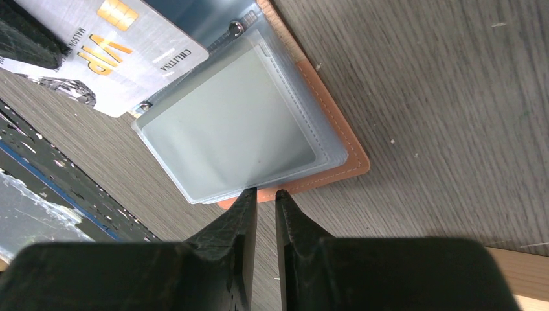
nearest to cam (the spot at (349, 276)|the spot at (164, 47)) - the spot at (349, 276)
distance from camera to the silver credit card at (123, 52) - 10 cm
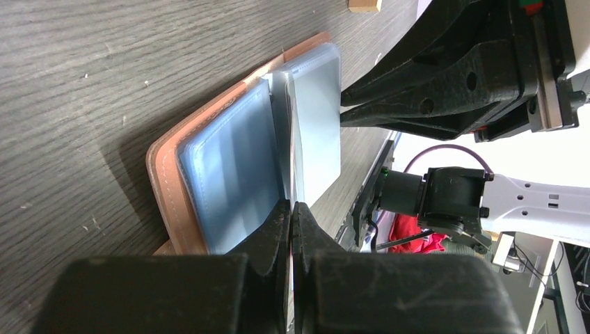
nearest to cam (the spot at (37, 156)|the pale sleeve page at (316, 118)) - the spot at (37, 156)
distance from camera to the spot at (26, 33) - 7 cm
